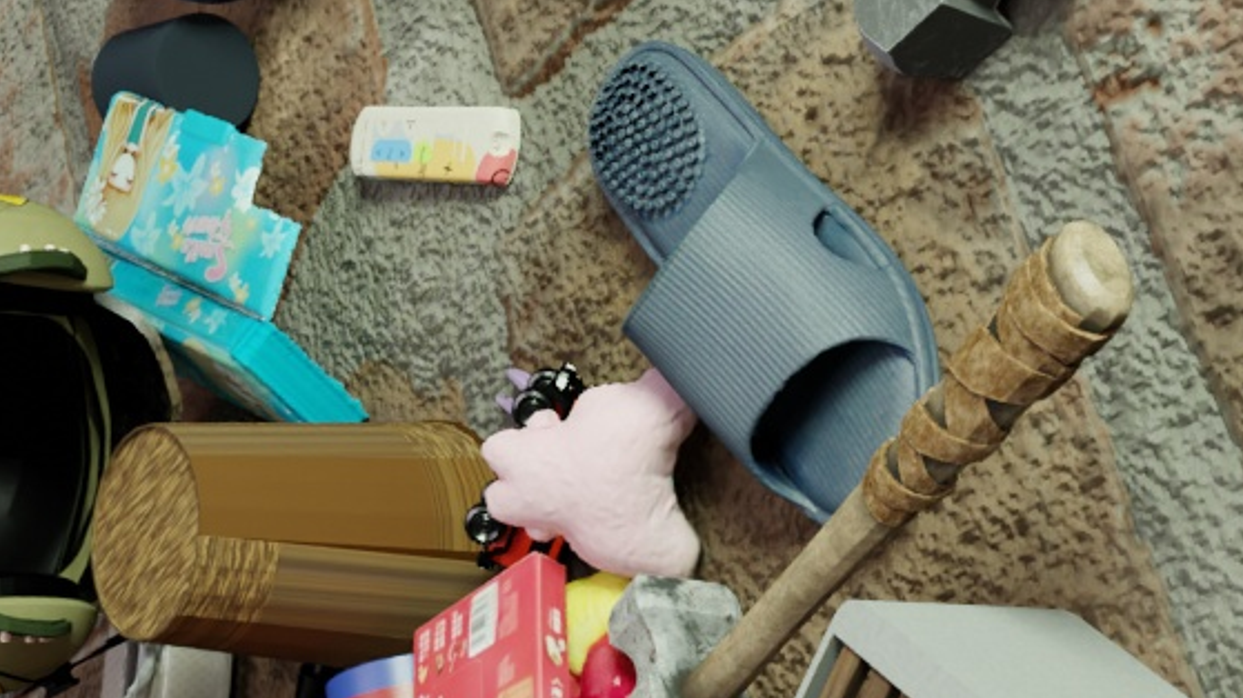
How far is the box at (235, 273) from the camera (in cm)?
112.7
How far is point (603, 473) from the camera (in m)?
0.86
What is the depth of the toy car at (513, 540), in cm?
93.8
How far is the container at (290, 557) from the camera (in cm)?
98.5
